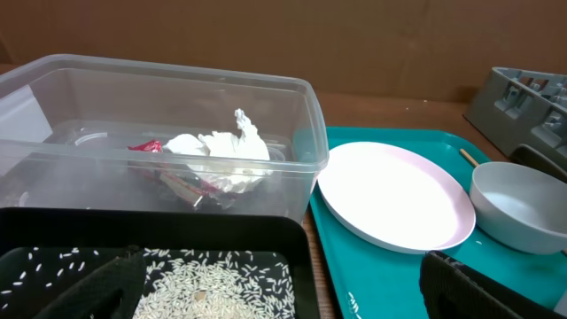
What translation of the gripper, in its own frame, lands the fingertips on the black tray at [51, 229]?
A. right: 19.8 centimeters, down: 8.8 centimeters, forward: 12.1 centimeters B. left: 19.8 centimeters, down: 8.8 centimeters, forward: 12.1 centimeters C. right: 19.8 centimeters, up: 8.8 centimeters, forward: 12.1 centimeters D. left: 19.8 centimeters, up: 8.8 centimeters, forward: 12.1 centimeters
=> B
